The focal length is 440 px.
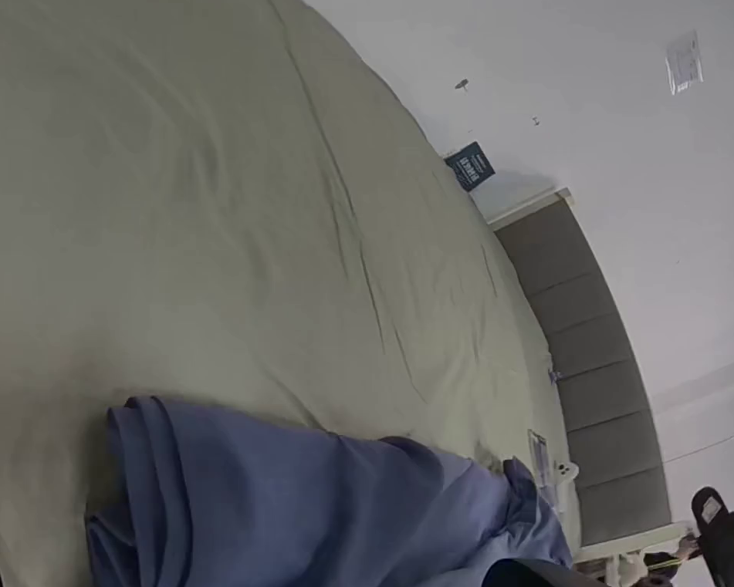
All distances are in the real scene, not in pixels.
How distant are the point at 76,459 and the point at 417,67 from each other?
1.26m

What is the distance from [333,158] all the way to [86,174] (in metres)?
0.29

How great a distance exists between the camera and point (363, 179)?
0.47m

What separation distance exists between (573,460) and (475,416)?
0.82 m

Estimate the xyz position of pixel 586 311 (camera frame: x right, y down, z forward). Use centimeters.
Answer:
(69.8, 3.4, 130.4)

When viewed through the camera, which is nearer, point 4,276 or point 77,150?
point 4,276

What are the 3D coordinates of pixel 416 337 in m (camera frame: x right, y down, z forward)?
(0.047, 0.040, 0.412)

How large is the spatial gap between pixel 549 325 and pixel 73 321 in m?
1.40

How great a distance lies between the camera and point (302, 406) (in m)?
0.22

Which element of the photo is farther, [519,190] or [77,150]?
[519,190]

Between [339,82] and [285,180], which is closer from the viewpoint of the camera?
[285,180]

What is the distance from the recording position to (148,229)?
0.17m

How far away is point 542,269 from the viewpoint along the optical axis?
4.733 feet

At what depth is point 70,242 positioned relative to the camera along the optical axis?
0.14m

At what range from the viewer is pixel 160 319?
6.32 inches

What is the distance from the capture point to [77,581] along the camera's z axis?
8.8cm

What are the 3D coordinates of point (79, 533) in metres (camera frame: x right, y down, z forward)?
(-0.083, 0.072, 0.096)

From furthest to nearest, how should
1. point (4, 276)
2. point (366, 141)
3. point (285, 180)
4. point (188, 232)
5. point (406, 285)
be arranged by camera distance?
point (366, 141) > point (406, 285) > point (285, 180) > point (188, 232) > point (4, 276)

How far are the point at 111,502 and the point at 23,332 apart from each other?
0.06m

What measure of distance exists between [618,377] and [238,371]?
1279 millimetres

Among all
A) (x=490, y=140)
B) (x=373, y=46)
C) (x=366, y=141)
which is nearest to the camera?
(x=366, y=141)

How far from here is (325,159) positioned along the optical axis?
1.309ft

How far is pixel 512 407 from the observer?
72.9 centimetres
